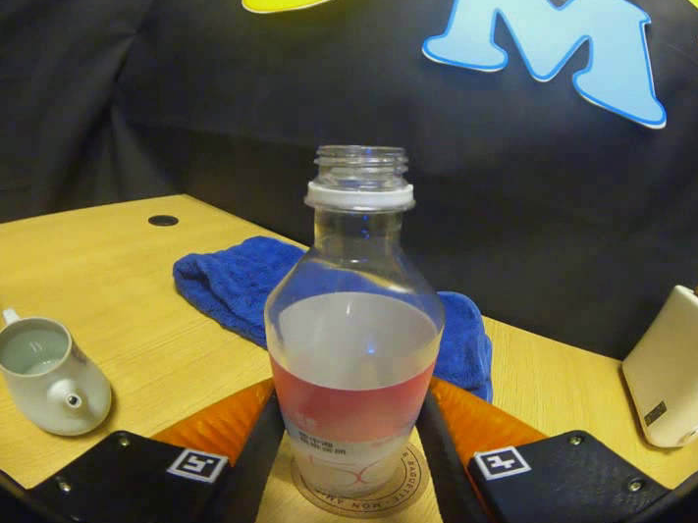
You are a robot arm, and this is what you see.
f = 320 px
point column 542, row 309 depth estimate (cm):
38.6
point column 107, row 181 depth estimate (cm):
71.3
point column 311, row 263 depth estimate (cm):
9.6
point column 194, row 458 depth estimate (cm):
6.5
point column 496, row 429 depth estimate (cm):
8.8
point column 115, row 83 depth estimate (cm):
57.5
